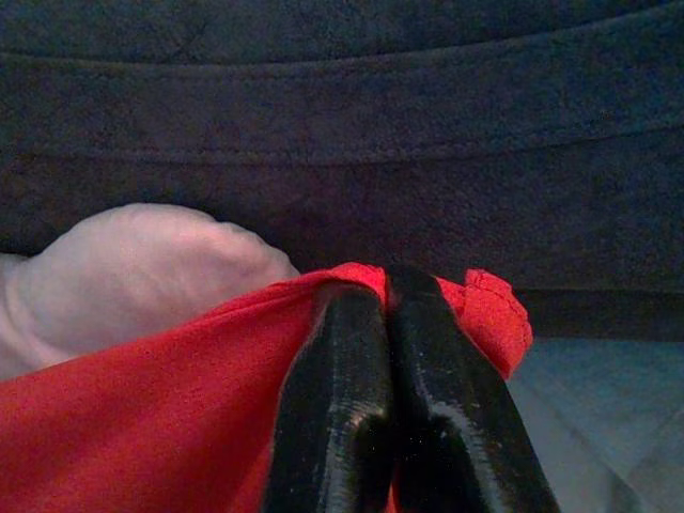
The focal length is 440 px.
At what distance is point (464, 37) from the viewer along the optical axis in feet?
0.49

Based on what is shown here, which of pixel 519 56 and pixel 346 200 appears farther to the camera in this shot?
pixel 346 200

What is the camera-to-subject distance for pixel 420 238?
212 mm

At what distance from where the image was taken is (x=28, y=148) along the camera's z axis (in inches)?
7.39

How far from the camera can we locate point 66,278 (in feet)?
0.65

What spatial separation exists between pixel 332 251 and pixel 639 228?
0.14m

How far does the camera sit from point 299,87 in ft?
0.53

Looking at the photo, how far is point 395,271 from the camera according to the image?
8.5 cm

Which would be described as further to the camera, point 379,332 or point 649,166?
point 649,166

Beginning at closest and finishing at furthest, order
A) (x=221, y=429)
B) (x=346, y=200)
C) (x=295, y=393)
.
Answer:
(x=295, y=393) → (x=221, y=429) → (x=346, y=200)

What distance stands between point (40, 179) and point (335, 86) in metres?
0.14

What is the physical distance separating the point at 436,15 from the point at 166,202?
0.14 metres

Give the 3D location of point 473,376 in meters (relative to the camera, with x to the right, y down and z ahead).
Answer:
(0.018, 0.017, 0.060)

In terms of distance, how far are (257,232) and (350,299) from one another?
14.5 cm

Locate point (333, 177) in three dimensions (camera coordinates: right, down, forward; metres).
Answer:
(-0.005, -0.032, 0.185)

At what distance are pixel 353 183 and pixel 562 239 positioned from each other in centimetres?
10.5

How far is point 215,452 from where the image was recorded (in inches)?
4.05

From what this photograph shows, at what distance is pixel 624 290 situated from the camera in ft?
0.80

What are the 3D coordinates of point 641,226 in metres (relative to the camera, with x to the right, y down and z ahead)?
(0.133, -0.013, 0.194)

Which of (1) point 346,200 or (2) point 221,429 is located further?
(1) point 346,200

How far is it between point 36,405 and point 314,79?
0.14m

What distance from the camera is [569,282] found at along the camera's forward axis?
23.7 cm

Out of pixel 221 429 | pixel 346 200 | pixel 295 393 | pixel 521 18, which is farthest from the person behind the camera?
pixel 346 200
